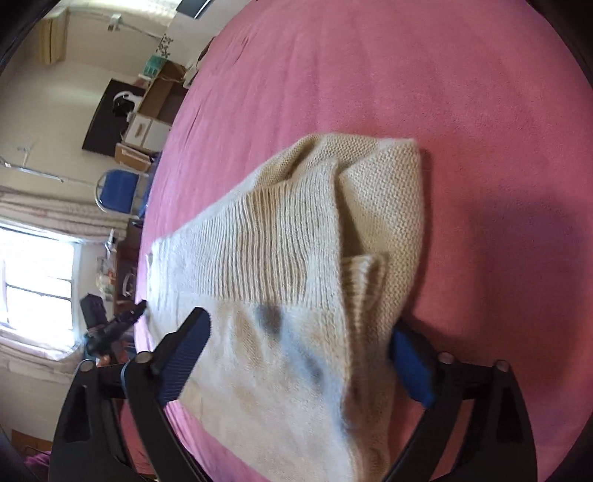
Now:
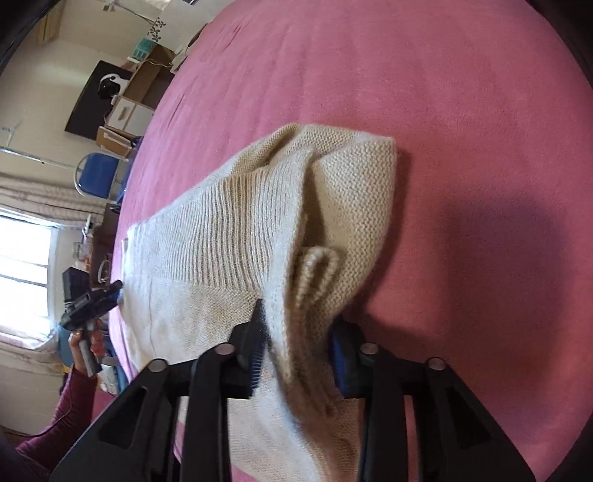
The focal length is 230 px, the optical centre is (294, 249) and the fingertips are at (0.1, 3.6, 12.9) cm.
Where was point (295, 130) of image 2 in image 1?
[315, 141]
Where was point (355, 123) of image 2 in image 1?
[375, 130]
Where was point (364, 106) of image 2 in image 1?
[382, 113]
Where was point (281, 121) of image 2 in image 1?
[300, 131]
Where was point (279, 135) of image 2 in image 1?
[300, 147]
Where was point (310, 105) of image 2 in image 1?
[328, 114]
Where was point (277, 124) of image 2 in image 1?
[296, 134]
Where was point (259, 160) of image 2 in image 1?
[282, 173]
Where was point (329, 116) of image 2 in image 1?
[348, 124]
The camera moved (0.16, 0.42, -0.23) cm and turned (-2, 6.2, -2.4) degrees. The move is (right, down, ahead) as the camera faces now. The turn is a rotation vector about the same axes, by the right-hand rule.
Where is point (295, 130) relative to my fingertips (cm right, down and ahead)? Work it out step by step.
In image 1: (315, 141)
Lens distortion: too large to triangulate
Depth by eye ≈ 15.0 cm
Right of the camera ≈ 0.1 cm
Down from the camera ≈ -8.6 cm
Offset = (right, down, depth) - fingertips = (0.1, -8.6, 15.0) - (0.1, 3.6, 12.9) = (0.0, -12.2, 2.1) cm
Would closing now pinch that exact spot? no
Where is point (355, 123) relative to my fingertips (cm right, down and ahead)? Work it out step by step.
In image 1: (375, 130)
Lens distortion: too large to triangulate
Depth by eye ≈ 12.7 cm
Right of the camera ≈ 3.9 cm
Down from the camera ≈ -8.0 cm
Offset = (right, down, depth) - fingertips = (3.9, -8.0, 12.7) - (0.1, 3.6, 12.9) = (3.8, -11.6, -0.2) cm
Would closing now pinch that exact spot? no
